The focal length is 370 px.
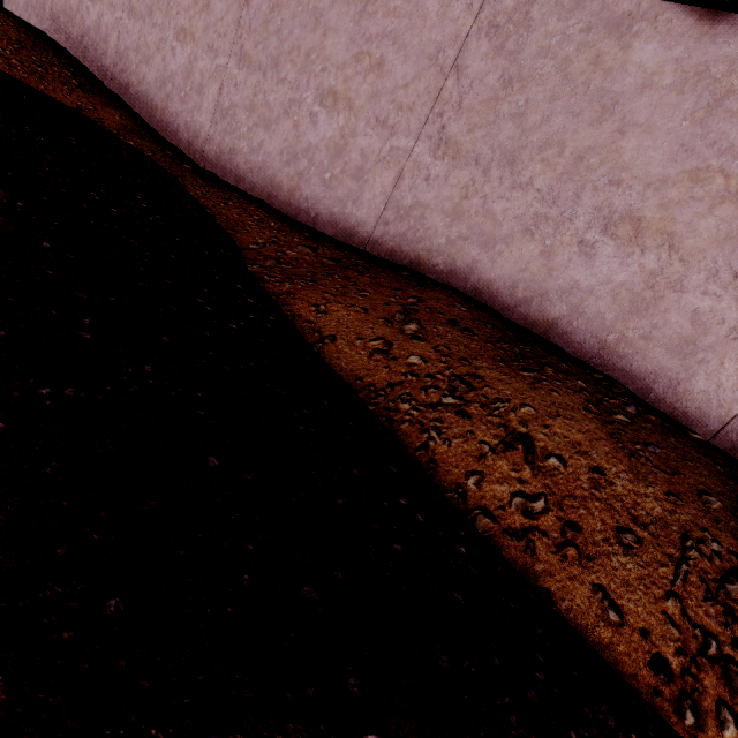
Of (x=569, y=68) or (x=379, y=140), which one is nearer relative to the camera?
(x=569, y=68)

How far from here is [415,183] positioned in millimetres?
4348

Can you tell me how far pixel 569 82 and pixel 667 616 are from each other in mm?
4203

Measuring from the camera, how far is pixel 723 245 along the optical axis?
2.95 m

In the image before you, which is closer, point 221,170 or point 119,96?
point 221,170

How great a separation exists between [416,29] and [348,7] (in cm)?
116

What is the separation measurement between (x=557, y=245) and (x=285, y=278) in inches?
105

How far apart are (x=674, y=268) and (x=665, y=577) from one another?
257 centimetres

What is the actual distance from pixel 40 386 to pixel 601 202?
4.20 m

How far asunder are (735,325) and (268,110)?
20.5 ft

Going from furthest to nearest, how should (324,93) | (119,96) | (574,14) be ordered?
1. (119,96)
2. (324,93)
3. (574,14)

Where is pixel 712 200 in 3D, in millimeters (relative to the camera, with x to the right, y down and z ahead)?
(2755, -1356, 2963)

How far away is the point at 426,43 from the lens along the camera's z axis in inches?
163

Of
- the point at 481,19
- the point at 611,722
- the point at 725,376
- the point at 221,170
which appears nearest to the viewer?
the point at 611,722

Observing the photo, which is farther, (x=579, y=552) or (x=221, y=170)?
(x=221, y=170)

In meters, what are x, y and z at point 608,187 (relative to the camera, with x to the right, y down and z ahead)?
(2.16, -1.64, 3.33)

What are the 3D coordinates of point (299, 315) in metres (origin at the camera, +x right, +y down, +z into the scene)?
(-0.59, -0.45, 3.11)

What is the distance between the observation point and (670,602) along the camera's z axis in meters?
1.71

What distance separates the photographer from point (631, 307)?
331cm

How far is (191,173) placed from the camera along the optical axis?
608cm

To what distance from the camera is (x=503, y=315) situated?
3.92 meters

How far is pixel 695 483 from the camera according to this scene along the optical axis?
2.27 m

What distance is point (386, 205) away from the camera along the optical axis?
458 cm
